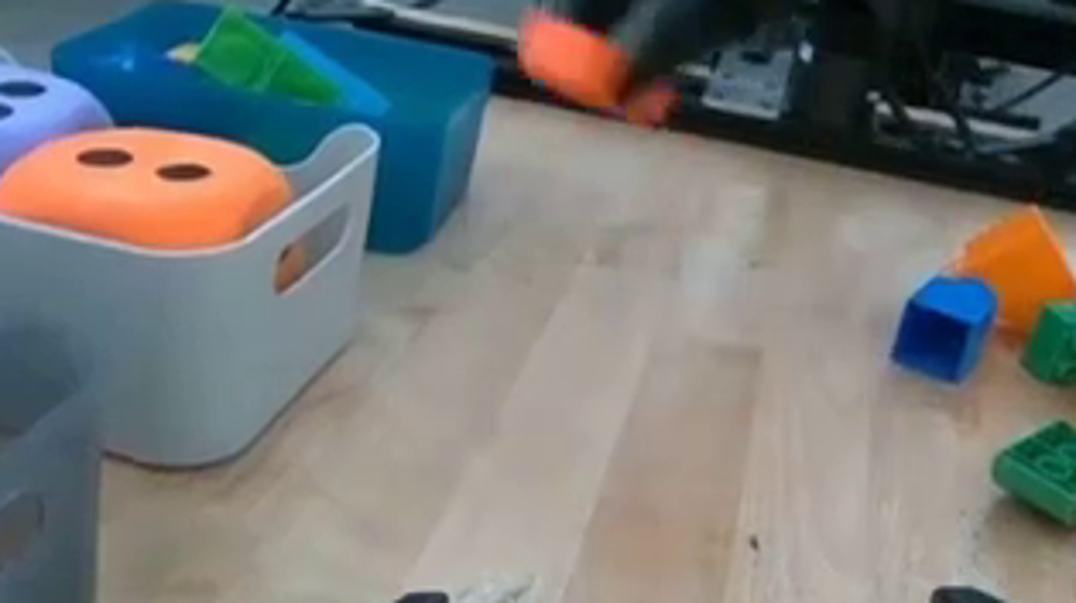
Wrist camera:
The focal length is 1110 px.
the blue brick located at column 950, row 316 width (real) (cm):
4
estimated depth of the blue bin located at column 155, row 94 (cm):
50
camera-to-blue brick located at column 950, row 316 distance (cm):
49
